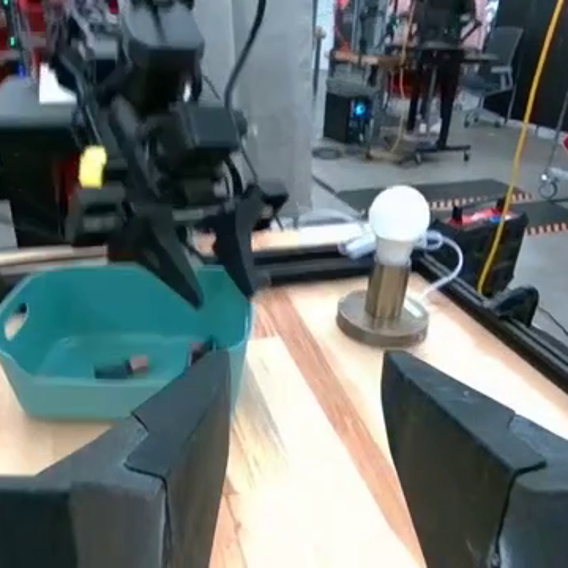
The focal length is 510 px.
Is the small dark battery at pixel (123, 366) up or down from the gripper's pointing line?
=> down
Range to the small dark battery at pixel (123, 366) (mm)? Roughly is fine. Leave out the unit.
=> 480
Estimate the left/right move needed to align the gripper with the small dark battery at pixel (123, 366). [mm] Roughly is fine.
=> left 134
